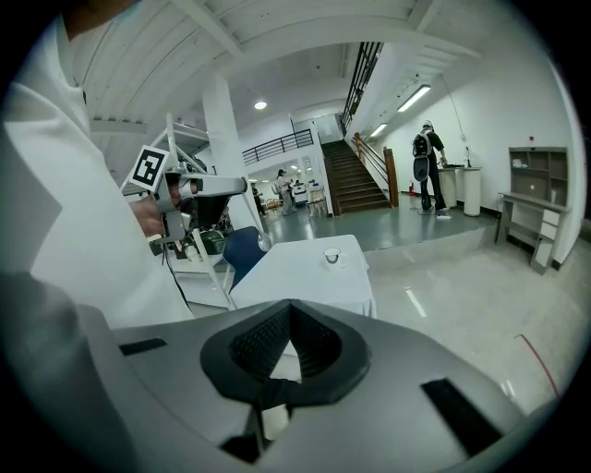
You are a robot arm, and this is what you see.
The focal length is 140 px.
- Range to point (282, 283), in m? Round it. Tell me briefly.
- Maybe 0.64 m.
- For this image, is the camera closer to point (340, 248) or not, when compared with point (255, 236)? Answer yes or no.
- yes
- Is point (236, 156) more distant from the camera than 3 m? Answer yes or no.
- no
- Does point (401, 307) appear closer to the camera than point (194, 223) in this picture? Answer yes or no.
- no
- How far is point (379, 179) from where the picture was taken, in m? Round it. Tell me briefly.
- Close to 4.95 m.
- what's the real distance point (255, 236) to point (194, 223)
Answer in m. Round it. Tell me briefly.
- About 1.13 m, straight-line.
